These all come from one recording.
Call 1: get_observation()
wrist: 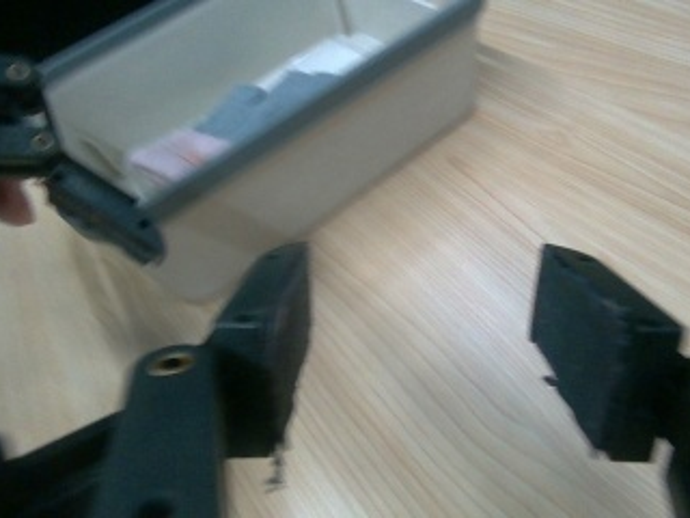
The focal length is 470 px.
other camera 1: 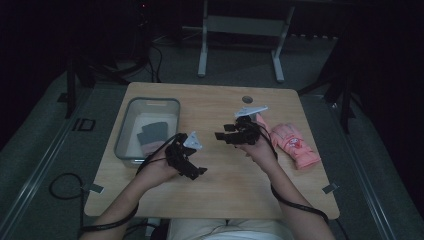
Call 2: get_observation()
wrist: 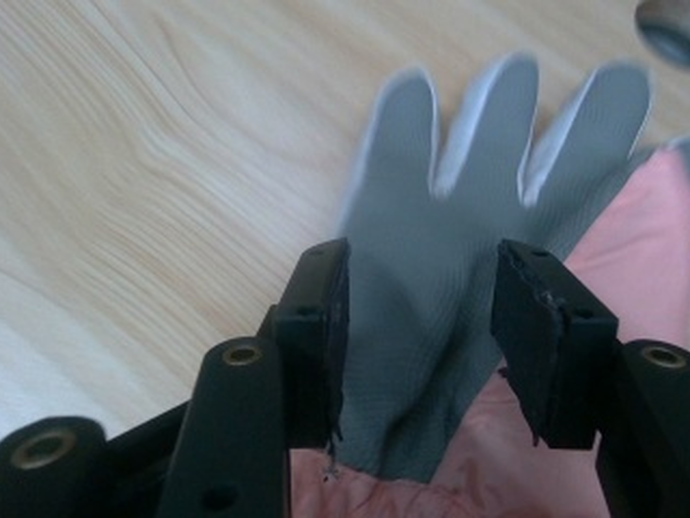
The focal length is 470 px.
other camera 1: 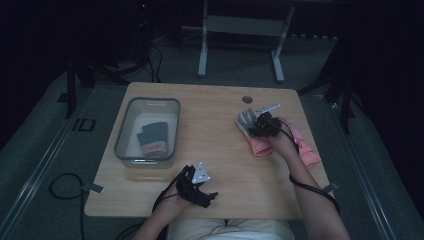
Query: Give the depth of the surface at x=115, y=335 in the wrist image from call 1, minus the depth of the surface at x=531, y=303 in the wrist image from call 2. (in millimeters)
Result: 212 mm
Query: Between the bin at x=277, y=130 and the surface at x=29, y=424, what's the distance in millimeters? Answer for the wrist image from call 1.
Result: 215 mm
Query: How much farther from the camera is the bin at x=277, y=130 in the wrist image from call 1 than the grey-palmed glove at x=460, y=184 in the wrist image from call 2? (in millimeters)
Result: 65 mm
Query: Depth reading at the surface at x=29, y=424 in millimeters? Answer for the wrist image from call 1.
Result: 273 mm
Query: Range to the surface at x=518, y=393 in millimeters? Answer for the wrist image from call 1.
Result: 211 mm
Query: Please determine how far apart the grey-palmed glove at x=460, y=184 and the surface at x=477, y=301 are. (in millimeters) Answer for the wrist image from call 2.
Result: 44 mm
